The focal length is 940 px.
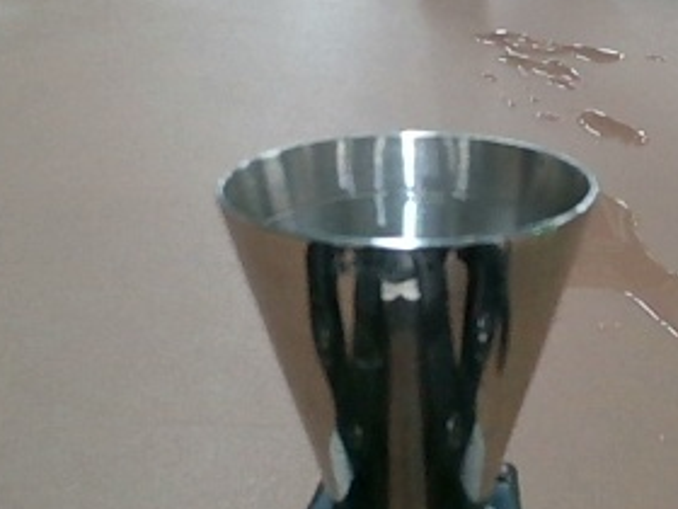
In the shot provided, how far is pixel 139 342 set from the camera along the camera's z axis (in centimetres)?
39.8

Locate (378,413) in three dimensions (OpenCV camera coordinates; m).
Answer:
(0.005, 0.018, 0.108)

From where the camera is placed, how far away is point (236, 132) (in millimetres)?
574

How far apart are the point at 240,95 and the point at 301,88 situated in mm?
42

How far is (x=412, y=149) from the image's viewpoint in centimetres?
13.4

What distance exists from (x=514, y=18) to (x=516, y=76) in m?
0.148

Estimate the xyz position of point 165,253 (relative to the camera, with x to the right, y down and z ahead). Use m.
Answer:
(-0.079, -0.001, 0.456)

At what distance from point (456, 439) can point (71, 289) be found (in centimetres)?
34.1

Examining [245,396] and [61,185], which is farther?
[61,185]

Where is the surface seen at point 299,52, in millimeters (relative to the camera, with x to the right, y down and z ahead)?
(-28, -150, 696)

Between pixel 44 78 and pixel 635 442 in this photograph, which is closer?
pixel 635 442

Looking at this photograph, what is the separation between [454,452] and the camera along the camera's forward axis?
11.2 cm

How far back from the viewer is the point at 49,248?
453 millimetres

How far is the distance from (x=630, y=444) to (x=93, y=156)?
329 mm

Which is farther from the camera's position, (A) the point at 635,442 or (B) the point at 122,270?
(B) the point at 122,270

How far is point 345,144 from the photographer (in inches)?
5.22

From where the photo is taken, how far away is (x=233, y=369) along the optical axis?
0.385 meters

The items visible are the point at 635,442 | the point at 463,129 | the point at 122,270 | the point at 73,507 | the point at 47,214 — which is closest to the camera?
the point at 73,507

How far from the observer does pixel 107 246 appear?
45.7 cm

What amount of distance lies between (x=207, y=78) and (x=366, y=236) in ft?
1.739

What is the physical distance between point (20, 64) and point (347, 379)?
23.14 inches

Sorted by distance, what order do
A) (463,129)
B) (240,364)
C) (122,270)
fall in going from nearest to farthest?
(240,364), (122,270), (463,129)

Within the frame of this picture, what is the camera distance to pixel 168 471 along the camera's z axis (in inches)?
13.30
